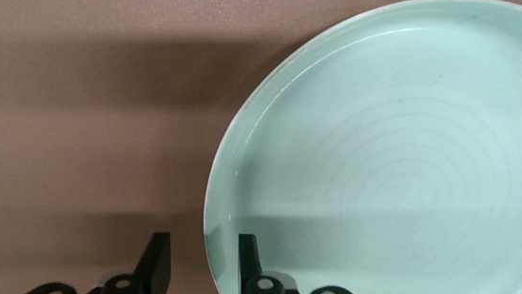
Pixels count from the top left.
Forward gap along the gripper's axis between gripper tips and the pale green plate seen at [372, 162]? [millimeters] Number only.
6
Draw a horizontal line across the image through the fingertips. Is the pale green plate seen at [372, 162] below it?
no
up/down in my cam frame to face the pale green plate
up
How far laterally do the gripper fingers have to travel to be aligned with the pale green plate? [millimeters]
76 to the right
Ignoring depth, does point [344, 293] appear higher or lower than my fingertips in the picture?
lower
